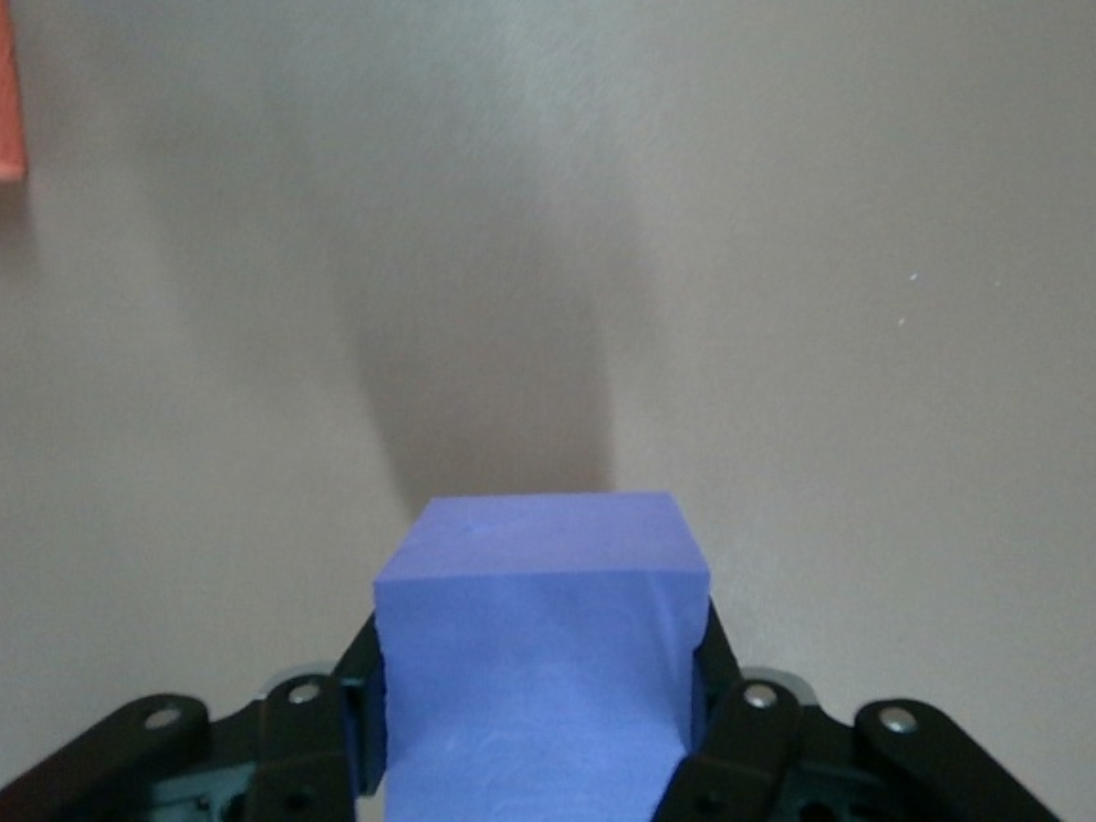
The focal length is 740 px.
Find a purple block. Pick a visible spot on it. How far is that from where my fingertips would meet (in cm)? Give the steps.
Where the fingertips would meet: at (547, 653), depth ≈ 16.4 cm
Purple block: at (543, 615), depth ≈ 13.2 cm
Forward = object depth - fingertip depth = 13.2 - 16.4 = -3.2 cm
Right of the fingertips ≈ 0.1 cm
Down from the fingertips ≈ -1.9 cm
Distance = √(forward² + right² + down²) = √((-3.2)² + 0.1² + (-1.9)²) = 3.7 cm
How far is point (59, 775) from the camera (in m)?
0.10
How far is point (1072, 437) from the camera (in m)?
0.24
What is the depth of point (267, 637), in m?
0.24
